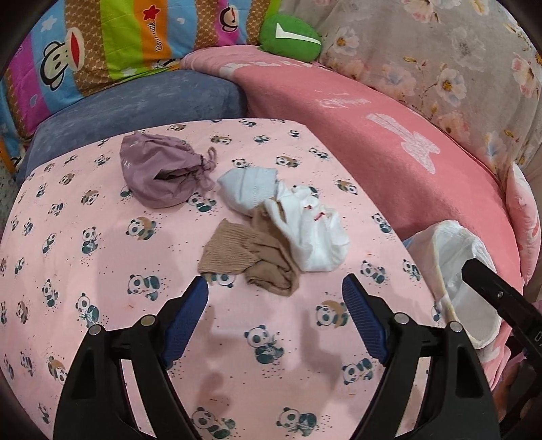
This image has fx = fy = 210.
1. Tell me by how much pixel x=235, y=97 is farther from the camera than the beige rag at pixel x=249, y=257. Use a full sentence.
Seen from the camera, pixel x=235, y=97 lies further off than the beige rag at pixel x=249, y=257 by about 39.0 cm.
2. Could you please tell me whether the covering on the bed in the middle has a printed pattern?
Yes, it does.
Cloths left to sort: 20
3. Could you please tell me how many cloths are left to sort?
There are 20 cloths left to sort.
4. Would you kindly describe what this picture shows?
Several crumpled pieces of fabric lie on a pale pink, cartoon-print surface, with other fabric-covered furniture around it, a white container at the right and dark gripper fingers in the foreground.
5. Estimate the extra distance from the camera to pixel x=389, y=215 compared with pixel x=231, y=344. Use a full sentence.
Depth-wise, pixel x=389, y=215 exceeds pixel x=231, y=344 by 26.8 cm.
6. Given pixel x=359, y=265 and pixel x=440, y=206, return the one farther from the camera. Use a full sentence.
Seen from the camera, of pixel x=359, y=265 and pixel x=440, y=206 the further one is pixel x=440, y=206.
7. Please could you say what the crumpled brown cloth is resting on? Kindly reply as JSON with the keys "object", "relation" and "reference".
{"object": "crumpled brown cloth", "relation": "on", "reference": "pale pink cartoon-print surface"}
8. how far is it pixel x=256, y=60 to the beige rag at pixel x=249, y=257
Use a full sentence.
The estimated distance from the beige rag at pixel x=249, y=257 to pixel x=256, y=60 is 79.7 cm.
